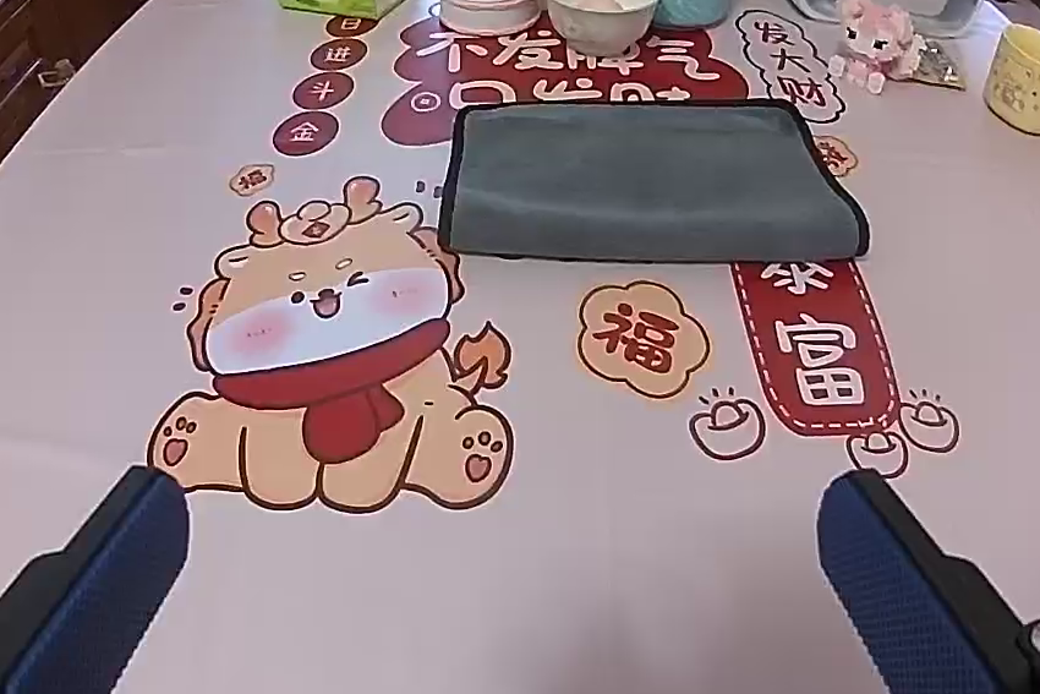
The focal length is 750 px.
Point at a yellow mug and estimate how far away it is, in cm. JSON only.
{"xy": [1039, 82], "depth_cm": 57.3}
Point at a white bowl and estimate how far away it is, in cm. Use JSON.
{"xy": [601, 6], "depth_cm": 68.3}
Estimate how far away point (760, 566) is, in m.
0.34
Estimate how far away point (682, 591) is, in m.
0.34
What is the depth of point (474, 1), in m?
0.71
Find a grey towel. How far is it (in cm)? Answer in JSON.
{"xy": [647, 180], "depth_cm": 53.4}
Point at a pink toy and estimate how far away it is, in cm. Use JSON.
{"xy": [876, 39], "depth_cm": 63.3}
